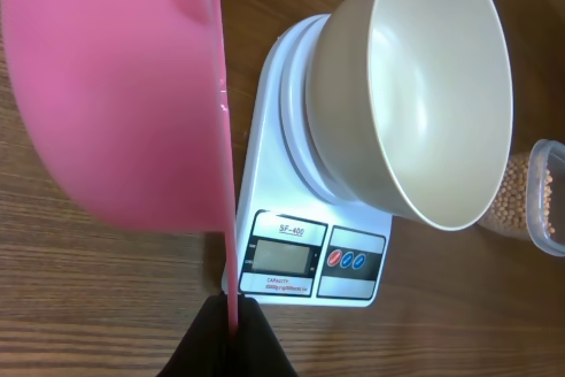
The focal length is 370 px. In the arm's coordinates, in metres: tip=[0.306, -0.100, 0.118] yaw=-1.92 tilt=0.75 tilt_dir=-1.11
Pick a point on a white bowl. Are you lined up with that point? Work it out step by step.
White bowl: pixel (409, 97)
Spot straight below the gripper: (104, 255)
Error right in the picture ~ 0.220 m
Error up in the picture ~ 0.115 m
Picture right, in the arm's axes = (cos(yaw), sin(yaw)) = (cos(-1.92), sin(-1.92)) = (-0.342, -0.940)
Picture up, in the arm's axes = (-sin(yaw), cos(yaw)) = (0.940, -0.342)
Move = error right * picture right + error up * picture up = 0.220 * (-0.342, -0.940) + 0.115 * (0.940, -0.342) = (0.033, -0.246) m
Goal = tip + move = (0.306, -0.100) + (0.033, -0.246) = (0.339, -0.346) m
Distance to move = sqrt(0.033**2 + (-0.246)**2) = 0.248 m
Lined up (within 0.02 m)? 0.248 >= 0.02, so no
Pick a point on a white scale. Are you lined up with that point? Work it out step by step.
White scale: pixel (311, 233)
Spot straight below the gripper: (104, 255)
Error right in the picture ~ 0.139 m
Error up in the picture ~ 0.008 m
Picture right, in the arm's axes = (cos(yaw), sin(yaw)) = (cos(-1.92), sin(-1.92)) = (-0.342, -0.940)
Picture up, in the arm's axes = (-sin(yaw), cos(yaw)) = (0.940, -0.342)
Move = error right * picture right + error up * picture up = 0.139 * (-0.342, -0.940) + 0.008 * (0.940, -0.342) = (-0.040, -0.133) m
Goal = tip + move = (0.306, -0.100) + (-0.040, -0.133) = (0.266, -0.233) m
Distance to move = sqrt((-0.040)**2 + (-0.133)**2) = 0.139 m
Lined up (within 0.02 m)? 0.139 >= 0.02, so no
